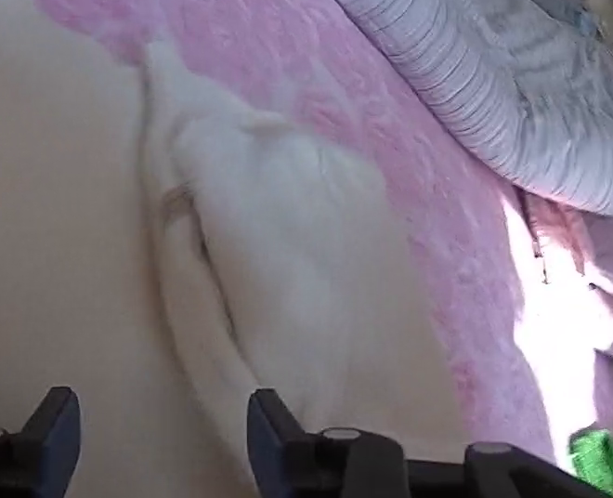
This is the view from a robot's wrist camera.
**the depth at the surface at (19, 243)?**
22.5cm.

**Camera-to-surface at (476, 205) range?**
88.1cm.

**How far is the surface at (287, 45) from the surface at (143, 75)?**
26.1cm.

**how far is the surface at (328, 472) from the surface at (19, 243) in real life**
16.3cm.

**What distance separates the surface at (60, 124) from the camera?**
27.2cm.

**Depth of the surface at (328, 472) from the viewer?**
10.5cm.

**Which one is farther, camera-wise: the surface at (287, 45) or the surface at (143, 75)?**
The surface at (287, 45).

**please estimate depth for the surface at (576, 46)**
126.9cm.

